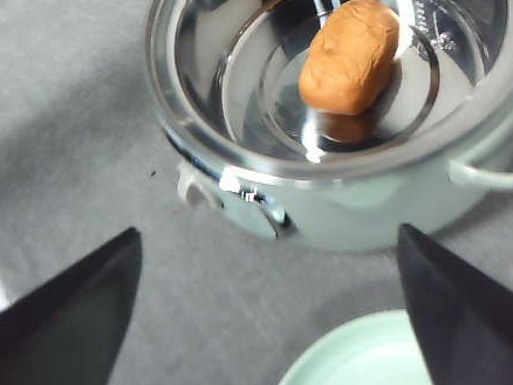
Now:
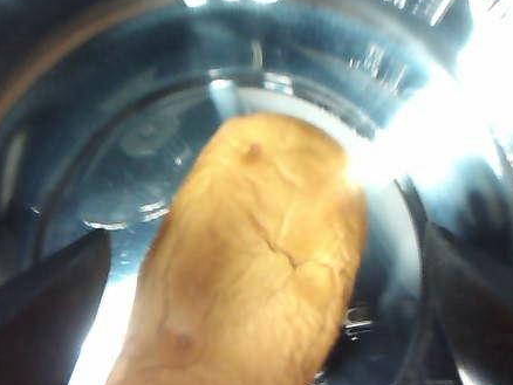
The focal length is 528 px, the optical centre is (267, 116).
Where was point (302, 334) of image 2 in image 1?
[371, 47]
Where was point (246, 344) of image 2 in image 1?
[351, 48]
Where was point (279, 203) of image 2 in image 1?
[363, 11]
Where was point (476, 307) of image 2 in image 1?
on the gripper
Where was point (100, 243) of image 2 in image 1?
on the gripper
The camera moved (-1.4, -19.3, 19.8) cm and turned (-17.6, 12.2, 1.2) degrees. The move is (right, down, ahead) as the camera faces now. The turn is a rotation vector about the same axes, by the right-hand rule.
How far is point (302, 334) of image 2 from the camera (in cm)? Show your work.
Same point in image 1: (371, 47)
Lens distortion: small
With the camera's turn undone = (371, 47) rotated by (17.6, -12.2, -1.2) degrees = (257, -129)
Disparity in y = -129 − 334 = -463 px
Pixels from centre = -129 − 116 = -245 px
Depth = (focal length × move down − pixels from centre × move ahead) ÷ disparity = (528 × (-19.3) − (-245) × 19.8) ÷ (-463) = (-10190.4 − (-4851)) ÷ (-463) = -5339.4 ÷ (-463) = 11.5 cm
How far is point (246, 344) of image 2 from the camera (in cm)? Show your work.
Same point in image 1: (351, 48)
Lens distortion: small
With the camera's turn undone = (351, 48) rotated by (17.6, -12.2, -1.2) degrees = (236, -129)
Disparity in y = -129 − 344 = -473 px
Pixels from centre = -129 − 116 = -245 px
Depth = (focal length × move down − pixels from centre × move ahead) ÷ disparity = (528 × (-19.3) − (-245) × 19.8) ÷ (-473) = (-10190.4 − (-4851)) ÷ (-473) = -5339.4 ÷ (-473) = 11.3 cm
